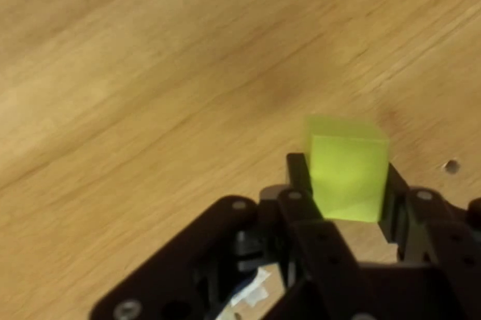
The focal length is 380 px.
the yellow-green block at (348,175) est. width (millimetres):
30
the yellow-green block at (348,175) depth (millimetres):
144
